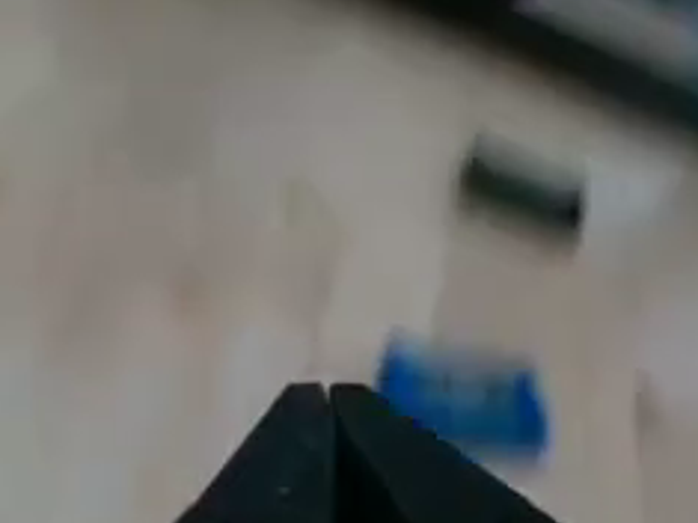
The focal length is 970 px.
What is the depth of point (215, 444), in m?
0.325
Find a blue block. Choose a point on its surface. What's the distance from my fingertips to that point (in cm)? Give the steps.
Where the fingertips would meet: pixel (319, 415), depth ≈ 11.0 cm
Blue block: pixel (467, 393), depth ≈ 36.3 cm
Ahead = object depth - fingertip depth = 36.3 - 11.0 = 25.3 cm
Right of the fingertips ≈ 7.9 cm
Down from the fingertips ≈ 3.6 cm
Total distance = sqrt(ahead^2 + right^2 + down^2) = sqrt(25.3^2 + 7.9^2 + 3.6^2) = 26.7 cm
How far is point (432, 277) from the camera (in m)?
0.428
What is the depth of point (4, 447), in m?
0.298
